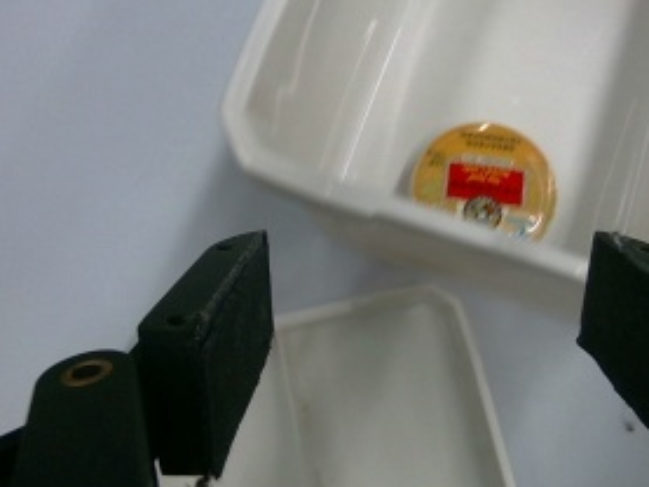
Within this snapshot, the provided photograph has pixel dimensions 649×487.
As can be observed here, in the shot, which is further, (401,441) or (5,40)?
(5,40)

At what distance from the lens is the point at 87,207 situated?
0.293 metres

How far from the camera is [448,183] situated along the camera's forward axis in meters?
0.239

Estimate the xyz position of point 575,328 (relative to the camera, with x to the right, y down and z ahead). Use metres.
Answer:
(0.128, 0.044, 0.246)

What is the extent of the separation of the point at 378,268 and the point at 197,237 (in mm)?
98

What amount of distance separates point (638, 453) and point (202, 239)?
245mm

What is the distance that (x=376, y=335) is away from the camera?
0.259 metres

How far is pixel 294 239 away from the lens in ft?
0.900

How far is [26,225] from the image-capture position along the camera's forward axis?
0.296 m

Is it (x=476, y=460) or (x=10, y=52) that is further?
(x=10, y=52)

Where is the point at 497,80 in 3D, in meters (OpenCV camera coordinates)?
(0.099, -0.093, 0.279)

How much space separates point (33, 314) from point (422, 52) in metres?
0.255

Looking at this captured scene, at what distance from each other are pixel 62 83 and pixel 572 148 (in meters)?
0.294

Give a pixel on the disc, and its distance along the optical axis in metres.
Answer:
(483,181), 0.236 metres

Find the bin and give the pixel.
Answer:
(275, 115)

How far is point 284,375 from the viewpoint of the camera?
0.860ft

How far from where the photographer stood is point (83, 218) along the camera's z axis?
29.2cm

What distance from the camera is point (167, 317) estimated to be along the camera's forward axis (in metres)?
0.073
